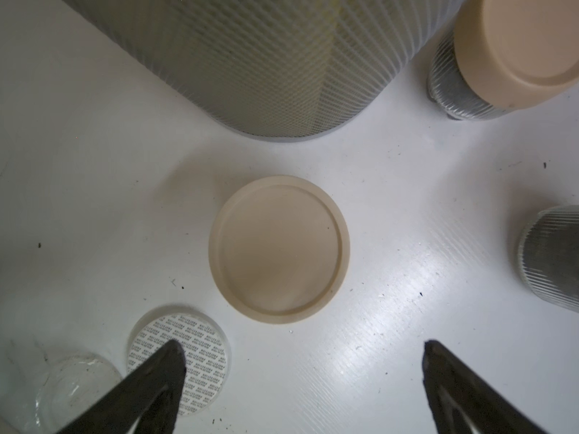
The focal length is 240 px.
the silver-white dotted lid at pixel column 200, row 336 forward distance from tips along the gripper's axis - 84 mm.
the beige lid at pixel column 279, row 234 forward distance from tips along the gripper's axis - 54 mm.
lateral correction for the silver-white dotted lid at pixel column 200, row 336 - Left.
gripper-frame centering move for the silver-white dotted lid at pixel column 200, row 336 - 92 mm left, 97 mm down.
